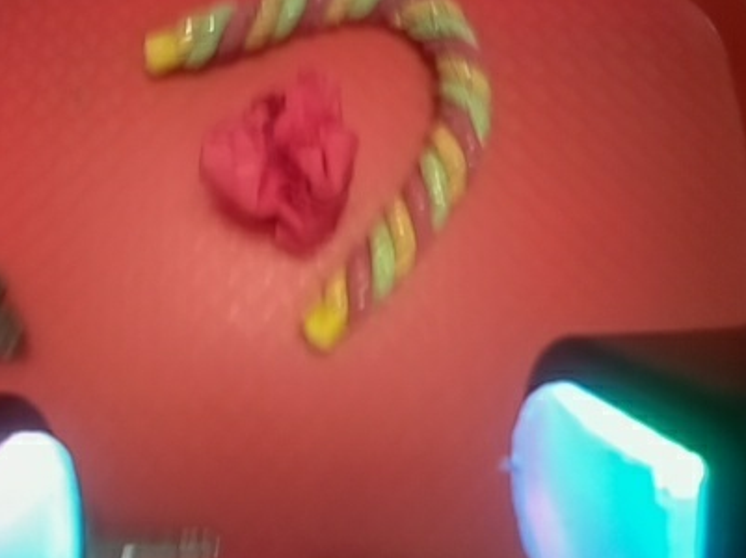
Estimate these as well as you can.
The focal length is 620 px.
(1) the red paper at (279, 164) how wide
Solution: 4.2 centimeters.
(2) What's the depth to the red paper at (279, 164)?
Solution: 18.0 centimeters.
